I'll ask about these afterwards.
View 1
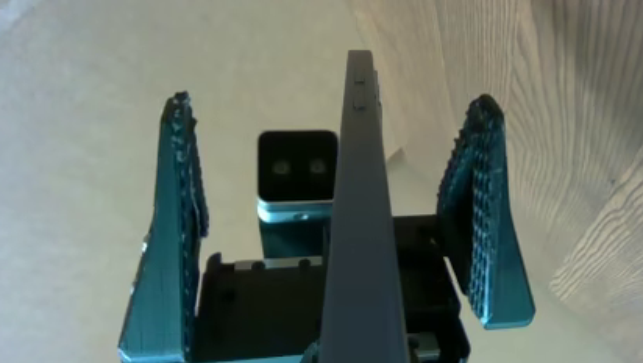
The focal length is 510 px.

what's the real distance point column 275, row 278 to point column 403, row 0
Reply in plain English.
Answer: Close to 36.6 cm.
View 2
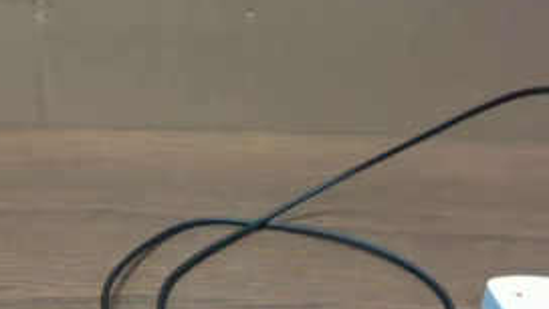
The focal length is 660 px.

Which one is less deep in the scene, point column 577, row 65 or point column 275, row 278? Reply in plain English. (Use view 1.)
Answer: It's point column 275, row 278.
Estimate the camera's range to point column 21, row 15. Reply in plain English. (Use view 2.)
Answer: Looks like 57.7 cm.
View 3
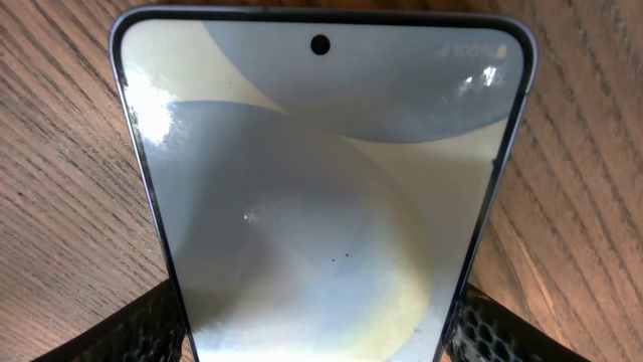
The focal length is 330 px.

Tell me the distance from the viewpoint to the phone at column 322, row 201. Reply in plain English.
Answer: 7.2 cm, roughly.
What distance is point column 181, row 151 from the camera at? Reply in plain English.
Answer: Looks like 6.8 cm.
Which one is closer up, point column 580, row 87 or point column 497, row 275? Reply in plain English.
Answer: The nearer one is point column 580, row 87.
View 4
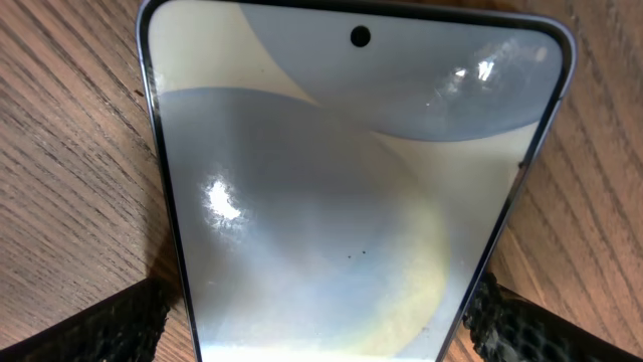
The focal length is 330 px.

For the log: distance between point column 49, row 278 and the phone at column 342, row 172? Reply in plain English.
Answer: I get 9.2 cm.
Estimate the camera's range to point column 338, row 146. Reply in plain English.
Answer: Depth: 6.5 cm.
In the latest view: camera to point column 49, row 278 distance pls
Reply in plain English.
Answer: 9.3 cm, roughly.
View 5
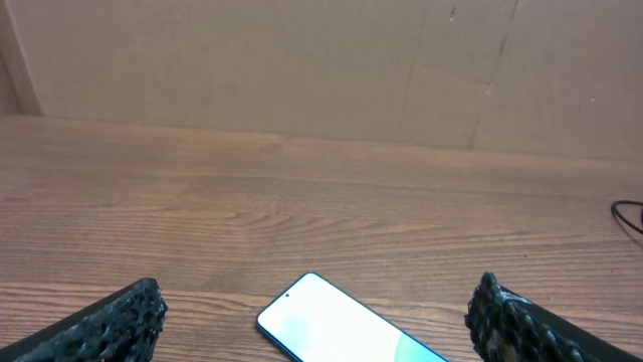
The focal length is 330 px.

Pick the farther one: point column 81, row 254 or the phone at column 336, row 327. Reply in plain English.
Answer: Point column 81, row 254.
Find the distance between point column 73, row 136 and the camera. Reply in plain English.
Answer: The camera is 54.4 cm from point column 73, row 136.
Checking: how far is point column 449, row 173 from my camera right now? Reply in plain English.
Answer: It's roughly 53.2 cm from the lens.
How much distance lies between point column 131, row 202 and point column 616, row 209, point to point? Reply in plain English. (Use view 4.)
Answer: About 12.3 cm, straight-line.
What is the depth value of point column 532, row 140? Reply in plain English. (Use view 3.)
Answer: It's 7.3 cm away.
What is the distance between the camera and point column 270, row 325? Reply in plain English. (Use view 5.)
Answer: It's roughly 26.3 cm from the lens.
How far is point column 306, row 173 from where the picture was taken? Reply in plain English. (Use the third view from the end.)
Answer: Point column 306, row 173 sits about 6.9 cm away.
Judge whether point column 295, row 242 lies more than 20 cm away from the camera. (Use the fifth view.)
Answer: Yep
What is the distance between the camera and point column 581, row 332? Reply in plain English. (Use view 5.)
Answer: Around 6.5 cm.
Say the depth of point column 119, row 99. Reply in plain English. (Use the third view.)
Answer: Its depth is about 7.0 cm.
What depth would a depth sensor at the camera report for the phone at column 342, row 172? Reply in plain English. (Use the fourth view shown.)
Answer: It's 6.8 cm away.
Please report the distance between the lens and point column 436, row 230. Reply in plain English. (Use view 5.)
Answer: The depth is 39.8 cm.
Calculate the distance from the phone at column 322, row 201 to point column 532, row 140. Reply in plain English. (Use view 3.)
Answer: That's roughly 5.0 cm.
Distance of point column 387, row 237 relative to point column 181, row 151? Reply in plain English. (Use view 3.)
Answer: Around 4.9 cm.
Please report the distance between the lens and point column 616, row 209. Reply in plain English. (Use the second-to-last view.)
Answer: It's about 8.2 cm away.
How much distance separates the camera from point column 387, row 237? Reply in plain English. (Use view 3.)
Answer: Around 7.6 cm.
